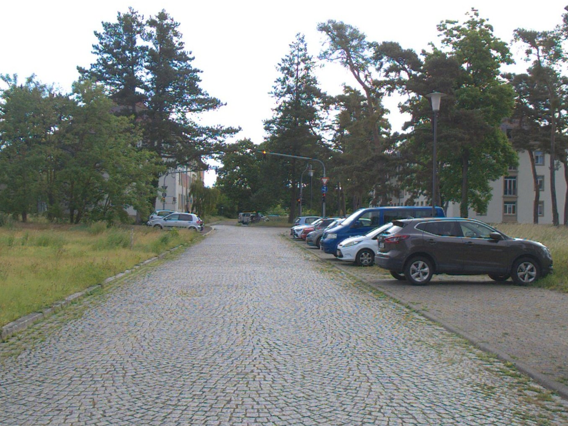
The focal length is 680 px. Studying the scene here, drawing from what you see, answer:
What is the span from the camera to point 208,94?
7176 cm

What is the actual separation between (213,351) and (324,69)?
200ft

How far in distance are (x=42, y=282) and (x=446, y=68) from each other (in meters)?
40.6

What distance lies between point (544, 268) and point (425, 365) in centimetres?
1062

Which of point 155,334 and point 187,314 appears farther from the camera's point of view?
point 187,314

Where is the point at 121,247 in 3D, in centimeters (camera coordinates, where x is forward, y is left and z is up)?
(2389, 578, -118)

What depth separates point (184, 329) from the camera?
9056 mm

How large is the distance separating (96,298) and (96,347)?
496 centimetres

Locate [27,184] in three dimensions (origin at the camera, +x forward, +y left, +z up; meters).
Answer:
(44.40, 17.04, 1.83)

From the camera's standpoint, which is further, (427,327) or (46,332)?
(427,327)

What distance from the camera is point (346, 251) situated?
75.4 ft

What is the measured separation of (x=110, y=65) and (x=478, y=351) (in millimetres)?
62266

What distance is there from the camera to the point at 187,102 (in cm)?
6791

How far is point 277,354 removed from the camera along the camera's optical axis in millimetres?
7475

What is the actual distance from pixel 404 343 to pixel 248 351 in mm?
2110

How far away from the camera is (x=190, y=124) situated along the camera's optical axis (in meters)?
69.2

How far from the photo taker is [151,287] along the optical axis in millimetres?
14138

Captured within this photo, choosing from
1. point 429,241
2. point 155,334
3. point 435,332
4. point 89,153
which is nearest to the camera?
point 155,334

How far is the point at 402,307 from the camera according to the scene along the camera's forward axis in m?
12.5

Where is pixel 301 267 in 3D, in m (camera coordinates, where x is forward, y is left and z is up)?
(21.46, -0.56, -1.63)

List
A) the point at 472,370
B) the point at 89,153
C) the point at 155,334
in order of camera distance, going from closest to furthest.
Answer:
1. the point at 472,370
2. the point at 155,334
3. the point at 89,153

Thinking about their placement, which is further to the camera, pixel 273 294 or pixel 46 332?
pixel 273 294

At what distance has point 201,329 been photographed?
9058 mm
